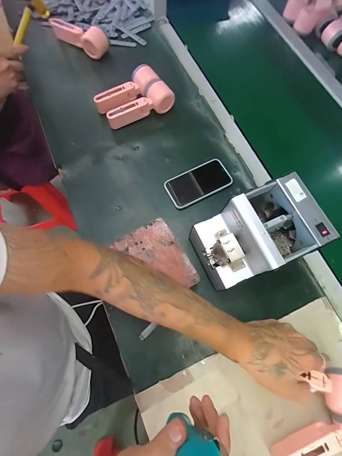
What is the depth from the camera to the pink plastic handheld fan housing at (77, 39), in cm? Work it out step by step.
Edges: (50, 18), (106, 52)
Real size across the view ≈ 17.1 cm
Size in the image = √((106 - 50)² + (52 - 18)²) = 66 px
Focal length ≈ 230 px
Depth = focal length · real size / size in the image = 230 · 17.1 / 66 = 59.6 cm
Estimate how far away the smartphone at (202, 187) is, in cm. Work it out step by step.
Edges: (169, 197), (226, 169)
Real size across the view ≈ 14.4 cm
Size in the image = √((226 - 169)² + (197 - 169)²) = 64 px
Depth = focal length · real size / size in the image = 230 · 14.4 / 64 = 51.8 cm
